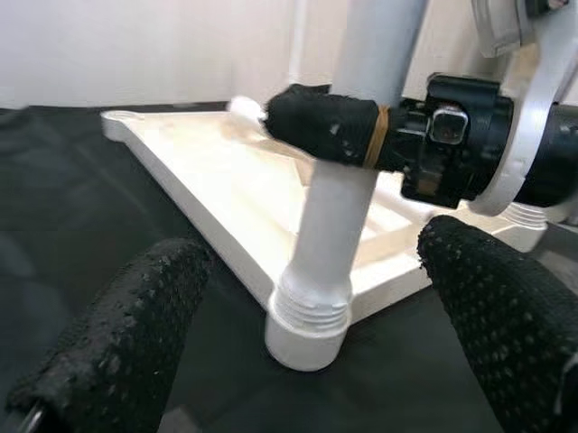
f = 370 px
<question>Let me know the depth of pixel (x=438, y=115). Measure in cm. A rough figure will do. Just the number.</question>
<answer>15</answer>
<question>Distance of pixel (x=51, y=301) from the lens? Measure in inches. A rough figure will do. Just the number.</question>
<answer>10</answer>
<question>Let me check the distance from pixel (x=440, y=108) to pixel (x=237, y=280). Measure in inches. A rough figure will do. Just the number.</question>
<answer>8</answer>
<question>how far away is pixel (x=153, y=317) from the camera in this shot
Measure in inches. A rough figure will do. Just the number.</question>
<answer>3</answer>
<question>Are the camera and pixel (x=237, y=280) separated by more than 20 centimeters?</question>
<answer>yes</answer>
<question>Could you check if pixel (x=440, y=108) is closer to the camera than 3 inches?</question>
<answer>no</answer>
